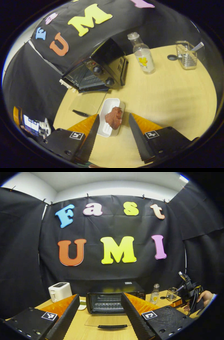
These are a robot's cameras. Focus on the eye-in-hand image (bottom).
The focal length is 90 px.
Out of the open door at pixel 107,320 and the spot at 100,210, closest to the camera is the open door at pixel 107,320.
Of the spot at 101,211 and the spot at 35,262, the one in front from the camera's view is the spot at 35,262.
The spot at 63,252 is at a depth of 816 millimetres.
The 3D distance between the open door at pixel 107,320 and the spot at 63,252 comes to 811 millimetres.
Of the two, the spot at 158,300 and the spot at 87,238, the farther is the spot at 87,238.
